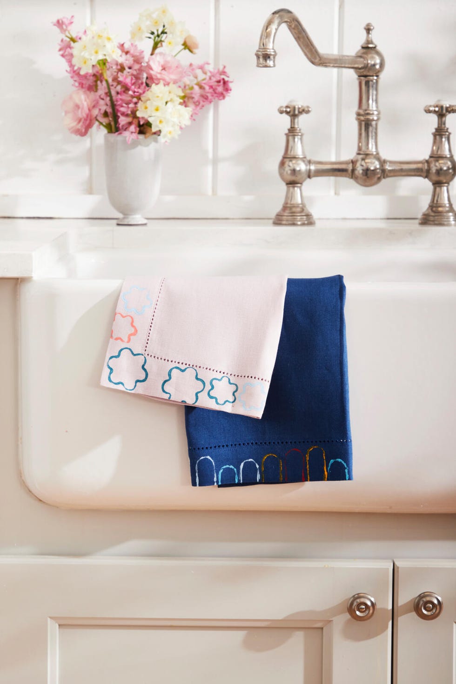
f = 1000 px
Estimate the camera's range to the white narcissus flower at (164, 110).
Around 1.38 m.
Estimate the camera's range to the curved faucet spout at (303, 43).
Around 1.40 m.
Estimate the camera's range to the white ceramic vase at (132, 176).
Around 1.43 m.
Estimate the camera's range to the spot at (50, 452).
Around 1.07 m.
